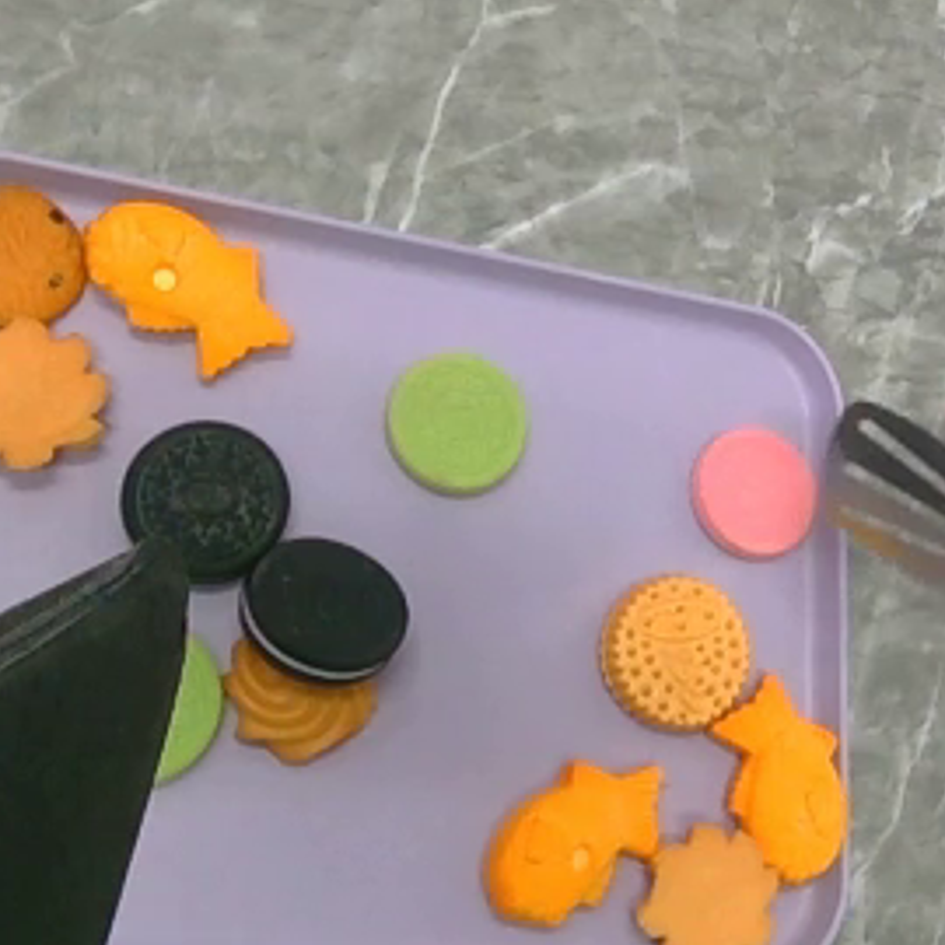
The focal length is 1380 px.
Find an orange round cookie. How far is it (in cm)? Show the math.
Position in the image: (712, 890)
Edges: (656, 937), (763, 865)
Size in pixels = √((763 - 656)² + (937 - 865)²) = 129 px
Real size ≈ 3.9 cm
Distance from the camera = focal length × real size / size in pixels = 1380 × 3.9 / 129 = 41.7 cm
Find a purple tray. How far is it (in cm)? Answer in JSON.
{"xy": [330, 873], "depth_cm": 37.7}
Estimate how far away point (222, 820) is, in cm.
37.1
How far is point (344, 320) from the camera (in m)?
0.425
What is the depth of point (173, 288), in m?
0.396
